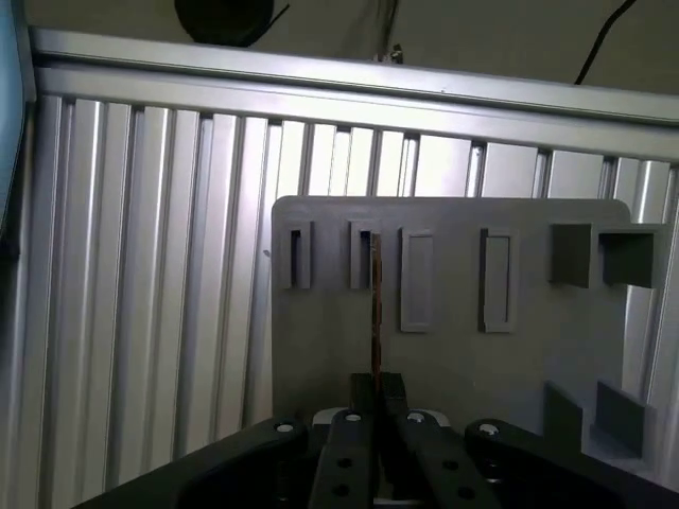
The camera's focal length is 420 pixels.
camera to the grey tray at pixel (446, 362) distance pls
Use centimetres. about 24.2 cm
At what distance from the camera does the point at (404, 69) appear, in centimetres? about 23.9 cm
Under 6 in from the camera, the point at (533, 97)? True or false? false
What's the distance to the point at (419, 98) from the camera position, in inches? about 9.6 in
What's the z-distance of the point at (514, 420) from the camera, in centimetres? about 24.6 cm
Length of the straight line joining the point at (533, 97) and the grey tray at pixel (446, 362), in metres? about 0.161 m
